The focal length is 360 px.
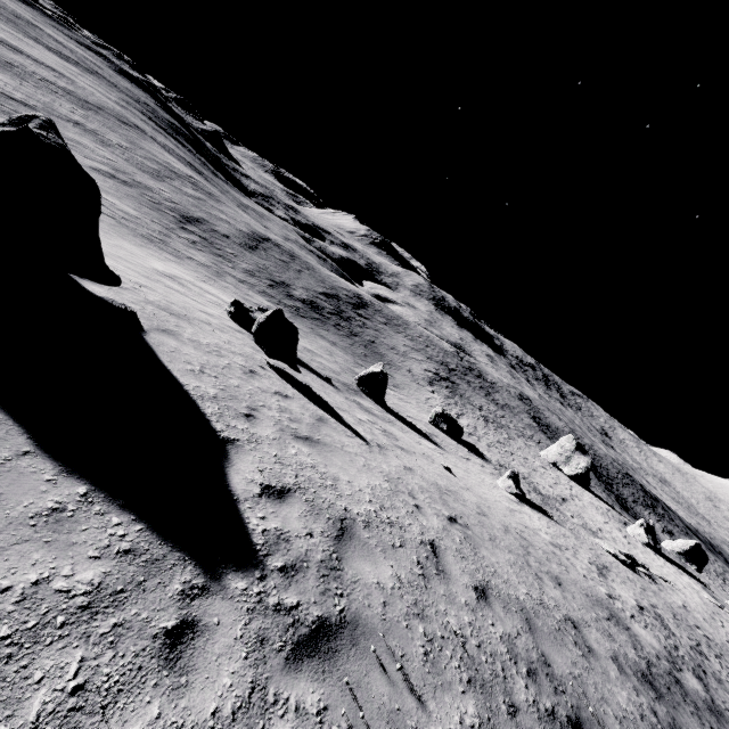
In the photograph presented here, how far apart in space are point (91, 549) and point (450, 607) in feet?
15.5

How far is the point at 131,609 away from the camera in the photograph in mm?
2752

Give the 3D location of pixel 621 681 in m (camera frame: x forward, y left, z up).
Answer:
(6.98, -4.92, -6.08)

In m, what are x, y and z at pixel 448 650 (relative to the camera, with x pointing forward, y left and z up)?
(4.55, -1.05, -3.58)

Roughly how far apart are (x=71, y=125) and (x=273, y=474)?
5834 cm

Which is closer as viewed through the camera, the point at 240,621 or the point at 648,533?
the point at 240,621

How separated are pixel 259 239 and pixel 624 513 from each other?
6858 cm

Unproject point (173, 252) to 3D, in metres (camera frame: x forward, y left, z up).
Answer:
(25.44, 13.31, 7.83)

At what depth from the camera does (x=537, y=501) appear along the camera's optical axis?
79.2ft

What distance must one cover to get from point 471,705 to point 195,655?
3202 millimetres

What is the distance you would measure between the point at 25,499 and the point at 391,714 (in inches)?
145

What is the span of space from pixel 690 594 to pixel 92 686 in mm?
33889

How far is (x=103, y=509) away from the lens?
329cm

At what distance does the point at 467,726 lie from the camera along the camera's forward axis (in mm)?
3787

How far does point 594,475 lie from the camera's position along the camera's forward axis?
226 feet

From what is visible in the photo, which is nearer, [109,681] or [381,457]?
[109,681]

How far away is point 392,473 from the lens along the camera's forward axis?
898 centimetres

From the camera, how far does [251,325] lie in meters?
17.0

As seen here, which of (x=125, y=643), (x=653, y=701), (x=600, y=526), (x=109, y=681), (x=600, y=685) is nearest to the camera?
(x=109, y=681)

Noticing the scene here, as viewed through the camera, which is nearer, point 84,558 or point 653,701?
point 84,558

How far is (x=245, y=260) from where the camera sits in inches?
1601

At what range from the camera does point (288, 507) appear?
16.3ft

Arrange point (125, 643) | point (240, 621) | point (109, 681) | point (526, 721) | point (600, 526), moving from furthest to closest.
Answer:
point (600, 526) > point (526, 721) > point (240, 621) > point (125, 643) > point (109, 681)
